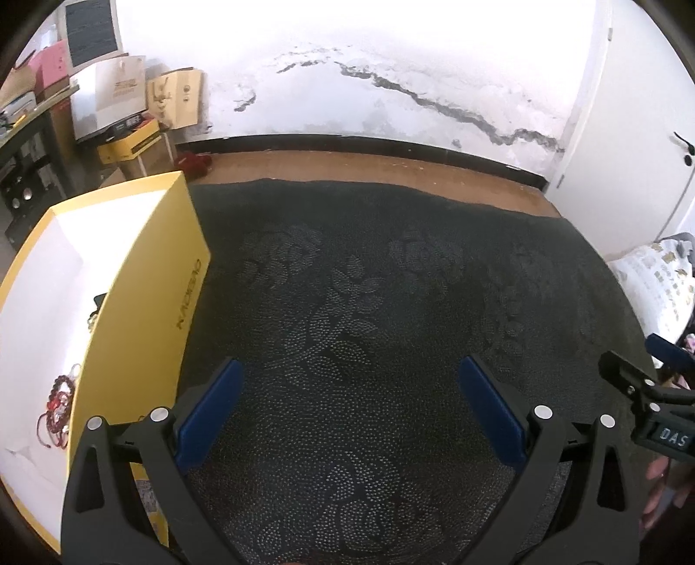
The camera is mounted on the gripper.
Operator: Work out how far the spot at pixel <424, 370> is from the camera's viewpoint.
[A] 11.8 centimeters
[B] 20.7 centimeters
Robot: [B]
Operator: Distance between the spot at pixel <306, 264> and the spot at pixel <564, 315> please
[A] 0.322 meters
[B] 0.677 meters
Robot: [A]
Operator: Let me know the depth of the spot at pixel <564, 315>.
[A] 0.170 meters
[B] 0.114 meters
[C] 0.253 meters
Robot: [C]
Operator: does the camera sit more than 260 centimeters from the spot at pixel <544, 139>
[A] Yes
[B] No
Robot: [B]
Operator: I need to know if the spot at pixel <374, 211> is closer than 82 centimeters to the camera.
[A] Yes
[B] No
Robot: [A]
